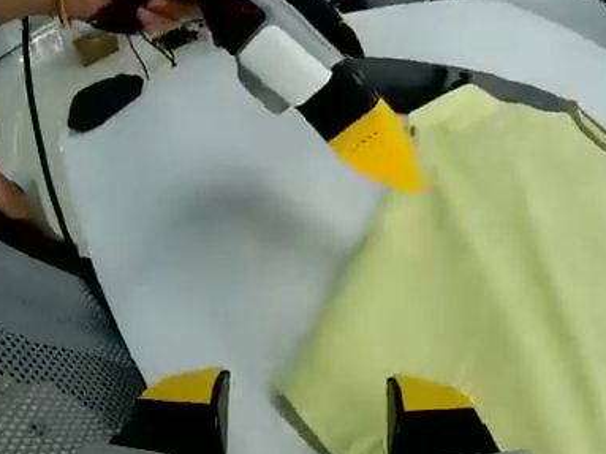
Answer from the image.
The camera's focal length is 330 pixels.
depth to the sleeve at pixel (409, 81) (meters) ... 0.258
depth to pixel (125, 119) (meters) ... 0.299
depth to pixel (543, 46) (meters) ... 0.448
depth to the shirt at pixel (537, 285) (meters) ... 0.155
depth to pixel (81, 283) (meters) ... 0.170
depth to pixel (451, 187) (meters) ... 0.205
